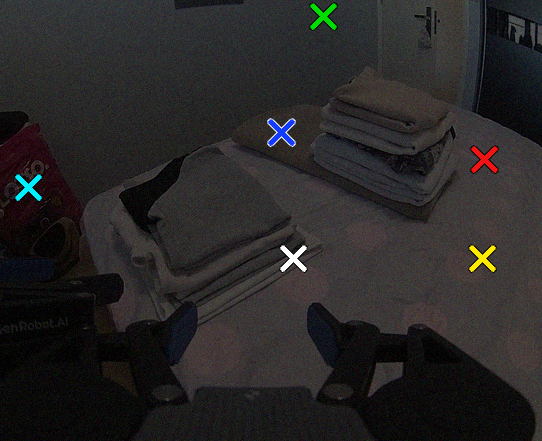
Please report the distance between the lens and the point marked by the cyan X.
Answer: ~89.6 cm
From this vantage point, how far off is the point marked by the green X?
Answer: ~159.4 cm
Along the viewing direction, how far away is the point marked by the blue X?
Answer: ~67.6 cm
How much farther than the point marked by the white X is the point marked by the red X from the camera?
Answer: ~28.4 cm
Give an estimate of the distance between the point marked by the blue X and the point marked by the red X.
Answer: ~62.1 cm
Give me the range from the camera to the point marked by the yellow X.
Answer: ~39.8 cm
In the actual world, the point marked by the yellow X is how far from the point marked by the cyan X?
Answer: ~146.7 cm
